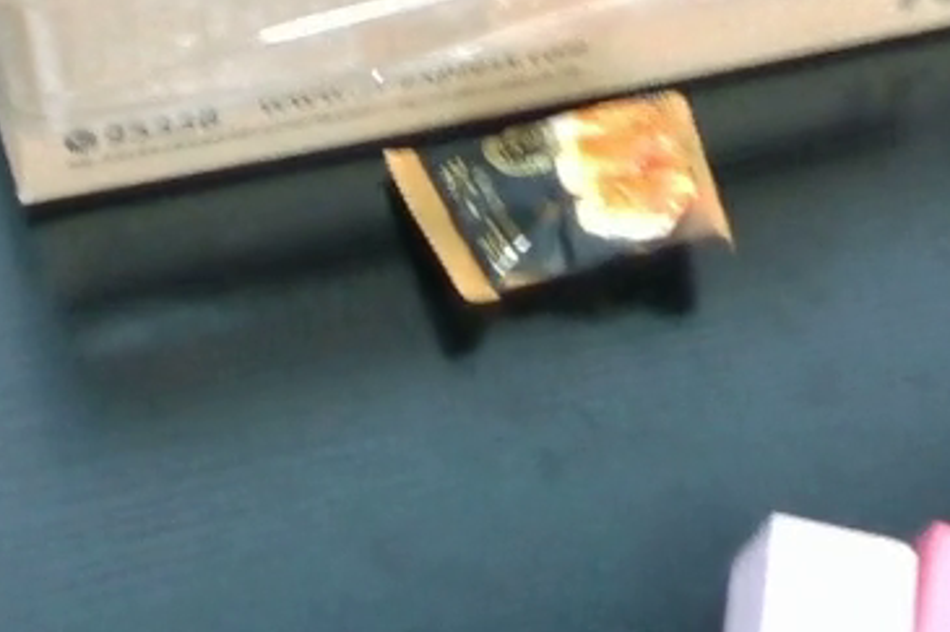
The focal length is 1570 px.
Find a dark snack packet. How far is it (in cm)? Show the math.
Location: (542, 201)
Edge pixels: (423, 231), (703, 159)
Size in pixels = √((703 − 423)² + (231 − 159)²) = 289 px
True size ≈ 8.3 cm
Distance from the camera = focal length × true size / size in pixels = 1570 × 8.3 / 289 = 45.1 cm
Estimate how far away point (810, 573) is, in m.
0.380
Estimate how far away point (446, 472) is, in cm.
40.9
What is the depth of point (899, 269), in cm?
46.3
